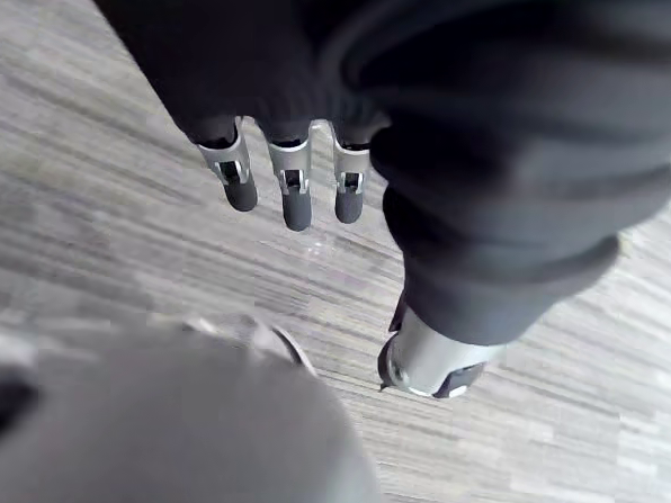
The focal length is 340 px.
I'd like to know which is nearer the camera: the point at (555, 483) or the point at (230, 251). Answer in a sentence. Between the point at (555, 483) and the point at (230, 251), the one closer to the camera is the point at (230, 251).
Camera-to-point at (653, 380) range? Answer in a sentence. The camera sees the point at (653, 380) at a depth of 90.2cm.
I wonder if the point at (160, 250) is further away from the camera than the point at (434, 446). no
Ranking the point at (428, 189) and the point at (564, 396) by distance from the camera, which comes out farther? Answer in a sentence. Comparing the point at (564, 396) and the point at (428, 189), the more distant object is the point at (564, 396).
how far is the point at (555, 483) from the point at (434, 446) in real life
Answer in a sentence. distance from the point at (434, 446) to the point at (555, 483) is roughly 34.4cm
